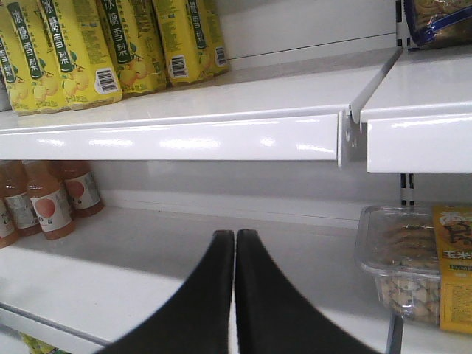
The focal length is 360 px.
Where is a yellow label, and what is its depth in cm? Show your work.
Position in the image: (453, 220)
Edges: (452, 207), (452, 330)
Apparent size = 330 - 207 = 123 px
Actual size ≈ 15.2 cm
Distance from the camera = focal length × actual size / apparent size = 360 × 15.2 / 123 = 44.5 cm
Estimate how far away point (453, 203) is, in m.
0.538
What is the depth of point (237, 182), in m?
0.720
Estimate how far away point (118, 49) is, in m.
0.481
